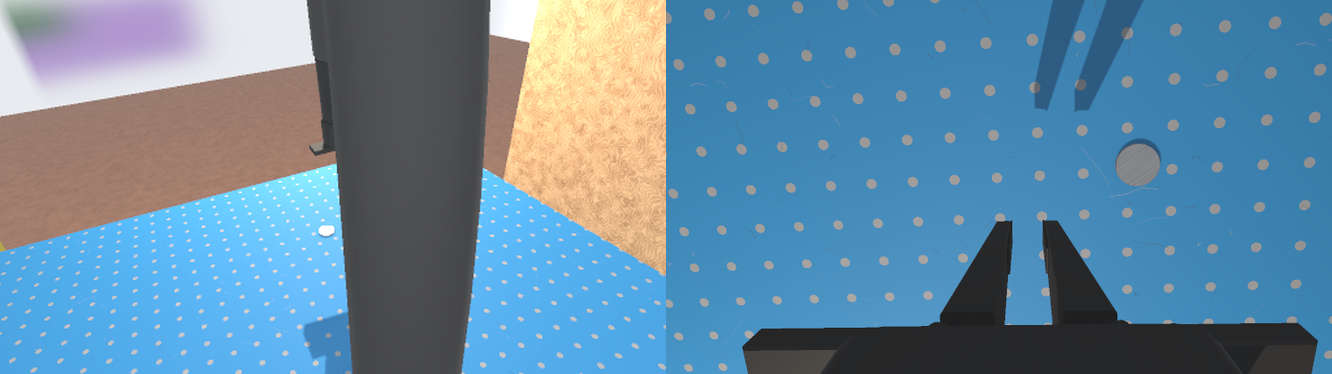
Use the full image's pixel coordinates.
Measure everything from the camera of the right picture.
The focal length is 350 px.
**Where is the coin @ (1137, 164) relative to my fingertips, in my own frame (millimeters)?**
Should be 54 mm to the right, 20 mm up and 36 mm forward.

